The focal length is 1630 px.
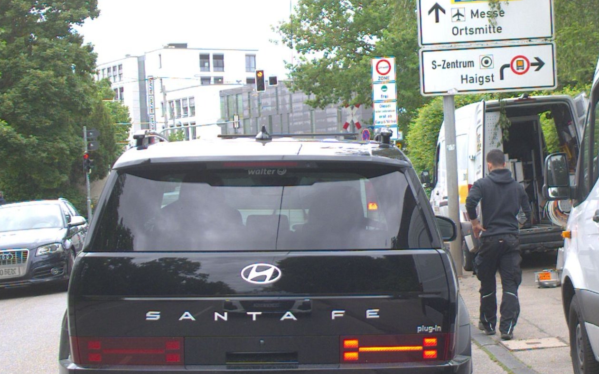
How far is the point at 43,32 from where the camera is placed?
6602 centimetres

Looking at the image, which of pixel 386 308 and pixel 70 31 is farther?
pixel 70 31

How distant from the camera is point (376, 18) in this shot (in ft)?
212

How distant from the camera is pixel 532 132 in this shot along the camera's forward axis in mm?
26940

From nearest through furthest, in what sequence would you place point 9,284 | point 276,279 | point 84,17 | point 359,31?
point 276,279
point 9,284
point 84,17
point 359,31

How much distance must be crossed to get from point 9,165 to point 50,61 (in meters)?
4.18

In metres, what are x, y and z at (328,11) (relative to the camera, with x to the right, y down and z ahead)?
(1.12, -6.81, 63.32)

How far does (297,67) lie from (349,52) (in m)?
2.77

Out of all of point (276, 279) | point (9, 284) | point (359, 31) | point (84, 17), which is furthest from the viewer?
point (359, 31)

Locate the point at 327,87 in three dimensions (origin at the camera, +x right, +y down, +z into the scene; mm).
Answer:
(1152, -4023, 66238)

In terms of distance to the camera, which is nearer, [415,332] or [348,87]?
[415,332]

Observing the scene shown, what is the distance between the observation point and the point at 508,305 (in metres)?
15.2

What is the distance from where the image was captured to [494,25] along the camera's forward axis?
24.0 meters

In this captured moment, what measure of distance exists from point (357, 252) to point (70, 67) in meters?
53.8

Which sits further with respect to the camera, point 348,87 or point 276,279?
point 348,87

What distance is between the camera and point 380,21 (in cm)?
6413

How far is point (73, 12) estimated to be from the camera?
60793mm

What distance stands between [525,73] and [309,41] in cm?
4069

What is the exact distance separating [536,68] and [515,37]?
542 mm

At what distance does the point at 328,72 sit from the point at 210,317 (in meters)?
58.5

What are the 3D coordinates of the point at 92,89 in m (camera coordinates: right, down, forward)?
(-7.69, -3.62, 60.63)

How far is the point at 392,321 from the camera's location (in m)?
6.72

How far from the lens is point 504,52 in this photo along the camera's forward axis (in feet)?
78.6
